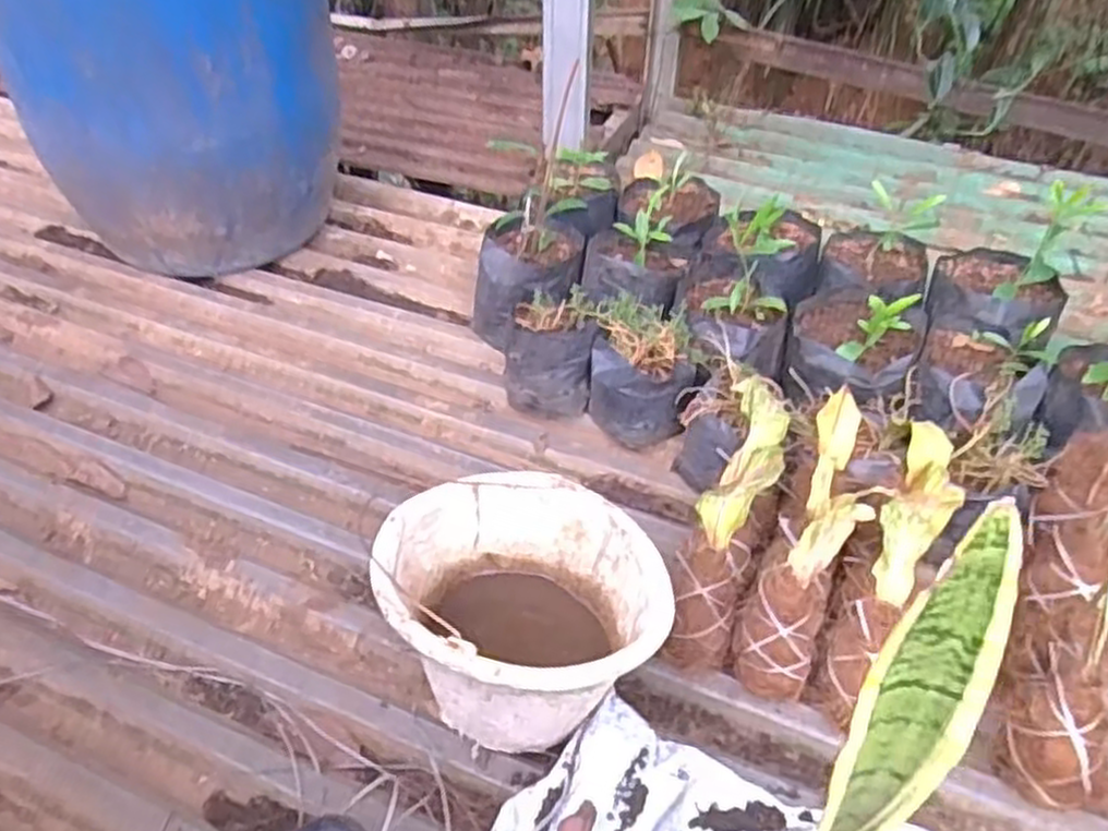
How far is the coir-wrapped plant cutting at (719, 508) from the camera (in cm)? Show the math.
Edge pixels: (774, 388), (681, 665)
Physical size ≈ 29.5 cm
Apparent size = √((774 - 681)² + (665 - 388)²) = 292 px
Focal length ≈ 850 px
Distance = focal length · physical size / apparent size = 850 · 29.5 / 292 = 85.9 cm
